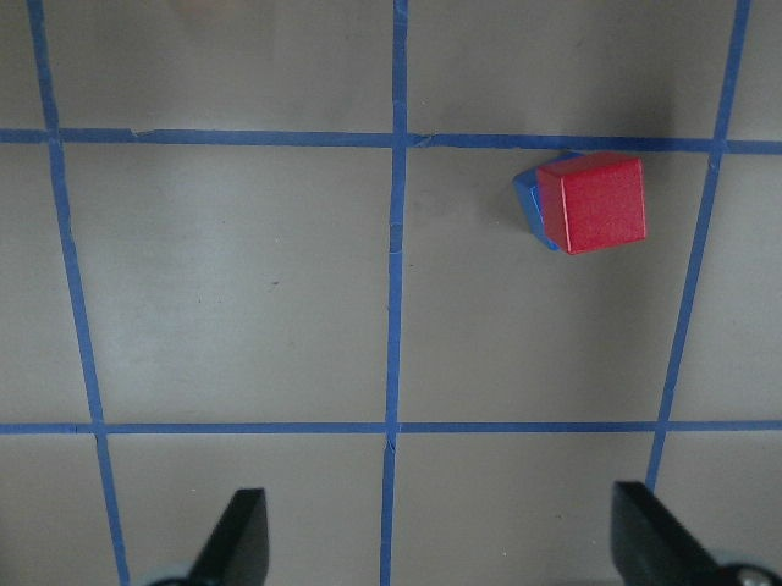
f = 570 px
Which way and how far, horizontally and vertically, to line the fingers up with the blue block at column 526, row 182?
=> 8.0 centimetres to the right; 10.8 centimetres up
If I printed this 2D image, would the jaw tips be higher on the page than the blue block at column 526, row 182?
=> no
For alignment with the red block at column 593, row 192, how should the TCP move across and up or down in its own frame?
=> 10.4 centimetres to the right; 9.7 centimetres up
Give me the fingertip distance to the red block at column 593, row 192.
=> 23.1 centimetres
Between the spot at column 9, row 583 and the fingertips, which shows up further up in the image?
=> the fingertips
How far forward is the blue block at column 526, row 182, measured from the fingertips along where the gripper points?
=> 25.0 centimetres
